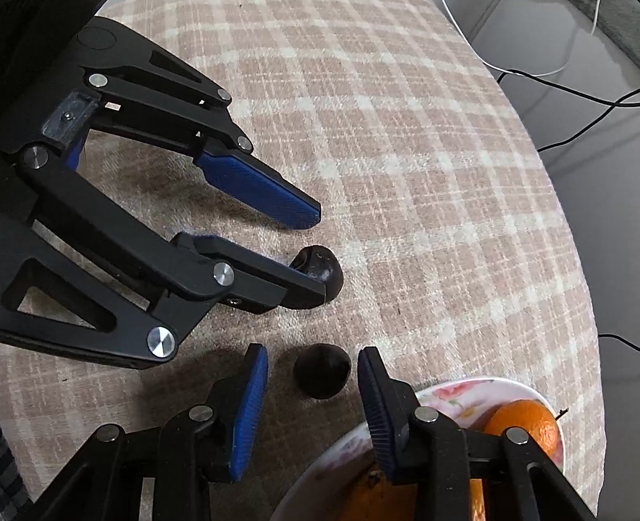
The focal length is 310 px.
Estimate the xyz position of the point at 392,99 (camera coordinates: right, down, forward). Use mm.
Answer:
(50, -110, 191)

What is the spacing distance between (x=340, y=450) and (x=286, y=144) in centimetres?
15.1

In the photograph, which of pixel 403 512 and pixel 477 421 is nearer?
pixel 403 512

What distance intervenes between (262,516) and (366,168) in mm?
190

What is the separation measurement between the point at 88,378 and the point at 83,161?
4.66 inches

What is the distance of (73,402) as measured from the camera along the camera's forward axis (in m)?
0.105

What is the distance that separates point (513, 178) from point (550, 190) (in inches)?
1.91

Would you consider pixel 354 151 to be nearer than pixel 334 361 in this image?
No

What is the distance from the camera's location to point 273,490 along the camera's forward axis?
0.376 feet

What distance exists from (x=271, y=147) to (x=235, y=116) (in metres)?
0.030

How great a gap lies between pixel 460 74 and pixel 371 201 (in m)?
0.169

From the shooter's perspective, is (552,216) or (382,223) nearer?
(382,223)

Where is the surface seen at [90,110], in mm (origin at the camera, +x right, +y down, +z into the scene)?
(-66, -45, 66)

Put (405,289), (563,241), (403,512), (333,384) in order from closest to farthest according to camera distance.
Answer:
(403,512)
(333,384)
(405,289)
(563,241)

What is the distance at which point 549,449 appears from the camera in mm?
89

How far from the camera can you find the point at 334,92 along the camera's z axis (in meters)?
0.182

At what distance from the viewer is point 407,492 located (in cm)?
7.7

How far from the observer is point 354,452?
104 mm

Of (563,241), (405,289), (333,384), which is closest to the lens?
(333,384)

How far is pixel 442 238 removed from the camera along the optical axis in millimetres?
168

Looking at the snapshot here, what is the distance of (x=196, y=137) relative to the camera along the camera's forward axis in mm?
108

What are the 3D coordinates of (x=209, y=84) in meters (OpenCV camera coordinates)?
(-0.046, -0.076, 0.113)

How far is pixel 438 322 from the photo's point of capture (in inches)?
6.10
